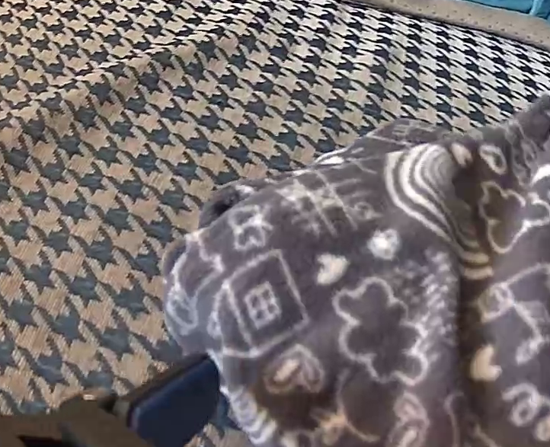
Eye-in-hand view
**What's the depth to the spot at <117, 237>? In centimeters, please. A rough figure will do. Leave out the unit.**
28

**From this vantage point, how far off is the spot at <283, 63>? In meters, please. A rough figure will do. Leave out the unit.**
0.40

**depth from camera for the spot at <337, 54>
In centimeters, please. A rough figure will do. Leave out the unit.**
41

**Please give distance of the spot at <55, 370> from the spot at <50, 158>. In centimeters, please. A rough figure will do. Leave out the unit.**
13

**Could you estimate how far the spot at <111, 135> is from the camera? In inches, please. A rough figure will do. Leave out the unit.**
13

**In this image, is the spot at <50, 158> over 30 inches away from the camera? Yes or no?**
no

